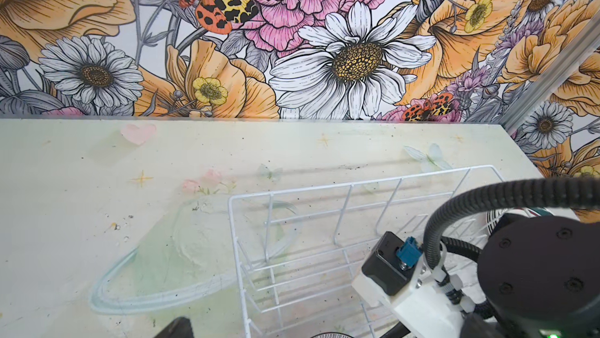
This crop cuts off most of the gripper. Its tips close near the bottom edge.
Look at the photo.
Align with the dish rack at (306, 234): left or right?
left

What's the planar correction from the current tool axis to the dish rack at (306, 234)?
left 3.0 cm, then down 18.5 cm

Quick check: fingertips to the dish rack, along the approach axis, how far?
29.2 cm

